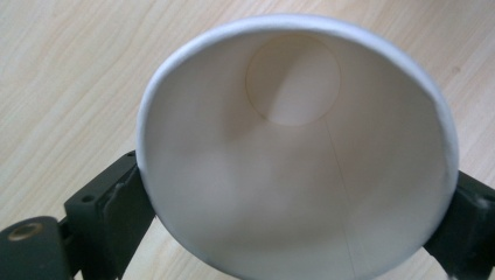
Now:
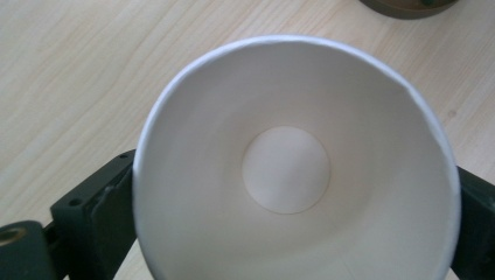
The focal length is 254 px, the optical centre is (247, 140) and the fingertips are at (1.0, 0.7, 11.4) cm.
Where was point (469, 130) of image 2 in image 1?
[472, 86]
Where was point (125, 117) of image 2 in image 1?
[141, 78]
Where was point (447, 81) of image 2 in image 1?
[453, 37]
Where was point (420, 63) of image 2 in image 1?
[427, 20]
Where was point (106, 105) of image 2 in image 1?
[122, 67]
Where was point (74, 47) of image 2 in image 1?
[87, 11]
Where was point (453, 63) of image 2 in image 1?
[461, 19]
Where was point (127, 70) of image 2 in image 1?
[140, 33]
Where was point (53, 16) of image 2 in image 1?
out of view
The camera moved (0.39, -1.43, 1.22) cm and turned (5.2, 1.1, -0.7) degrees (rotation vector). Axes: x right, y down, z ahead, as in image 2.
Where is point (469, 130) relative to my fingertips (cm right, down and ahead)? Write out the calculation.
Match in image 1: (472, 86)
Lens distortion: small
Without the rotation = (472, 86) rotated by (-5.2, -1.1, 0.7) degrees = (461, 113)
Disparity in y = 113 - 130 = -17 px
Pixels from centre = 113 - 140 = -27 px
Depth = (focal length * move down - pixels from centre * move ahead) / disparity = (254 * (-1.43) - (-27) * 1.22) / (-17) = (-363.22 - (-32.94)) / (-17) = -330.28 / (-17) = 19.4 cm
Right of the camera ~ 17.2 cm
Down from the camera ~ -0.8 cm
Offset = (right, down, depth) - fingertips = (17.2, -0.8, 19.4) - (1.0, 0.7, 11.4) = (16.2, -1.5, 8.0) cm
Between the fingers? no
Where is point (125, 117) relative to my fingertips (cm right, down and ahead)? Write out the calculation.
Match in image 1: (141, 78)
Lens distortion: small
Without the rotation = (141, 78) rotated by (-5.2, -1.1, 0.7) degrees = (138, 100)
Disparity in y = 100 - 117 = -17 px
Pixels from centre = 100 - 140 = -40 px
Depth = (focal length * move down - pixels from centre * move ahead) / disparity = (254 * (-1.43) - (-40) * 1.22) / (-17) = (-363.22 - (-48.8)) / (-17) = -314.42 / (-17) = 18.5 cm
Right of the camera = (x - centre x) * depth / focal length = (125 - 247) * 18.5 / 254 = -8.9 cm
Down from the camera = (y - centre y) * depth / focal length = (117 - 140) * 18.5 / 254 = -1.7 cm
Offset = (right, down, depth) - fingertips = (-8.9, -1.7, 18.5) - (1.0, 0.7, 11.4) = (-9.9, -2.4, 7.1) cm
Between the fingers? no
